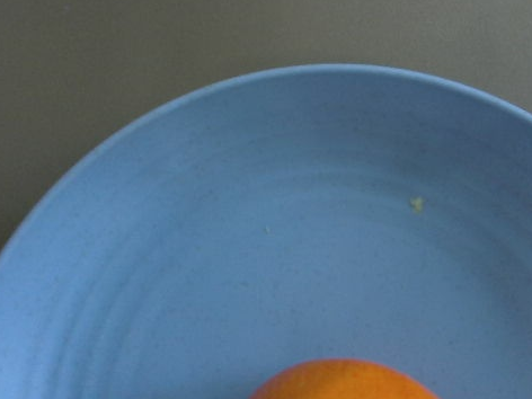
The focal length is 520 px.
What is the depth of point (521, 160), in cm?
16.4
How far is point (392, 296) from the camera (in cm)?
17.1
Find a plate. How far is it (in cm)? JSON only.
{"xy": [289, 215], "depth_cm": 17.6}
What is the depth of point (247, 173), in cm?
17.4
